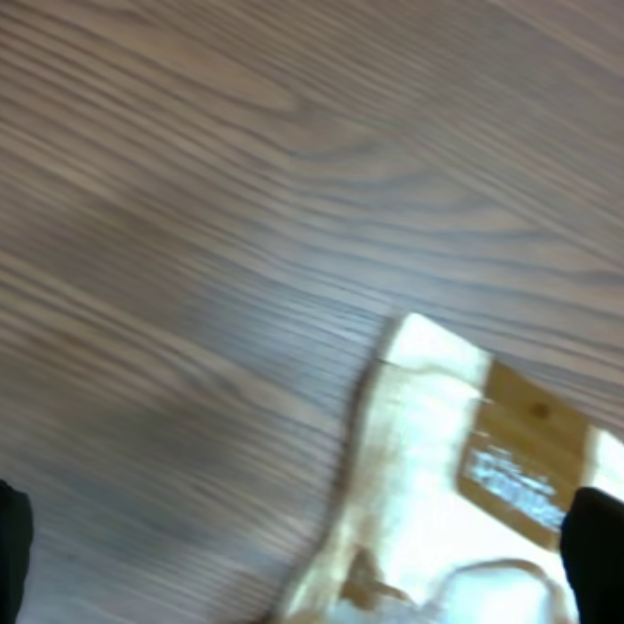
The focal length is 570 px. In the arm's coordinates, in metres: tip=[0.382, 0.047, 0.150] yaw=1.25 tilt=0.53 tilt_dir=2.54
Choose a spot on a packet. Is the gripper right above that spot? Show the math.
Packet: pixel (475, 453)
Where the gripper would land: (232, 406)
Gap right in the image: about 0.099 m
Gap up in the image: about -0.017 m
Image right, in the arm's axes = (cos(yaw), sin(yaw)) = (cos(1.25), sin(1.25)) = (0.315, 0.949)
Image up, in the arm's axes = (-sin(yaw), cos(yaw)) = (-0.949, 0.315)
Move = gap right * image right + gap up * image up = 0.099 * (0.315, 0.949) + (-0.017) * (-0.949, 0.315) = (0.047, 0.089) m
Goal = tip + move = (0.382, 0.047) + (0.047, 0.089) = (0.429, 0.136) m
Length of the move = sqrt(0.047^2 + 0.089^2) = 0.101 m
Lined up (within 0.02 m)? 0.101 >= 0.02, so no
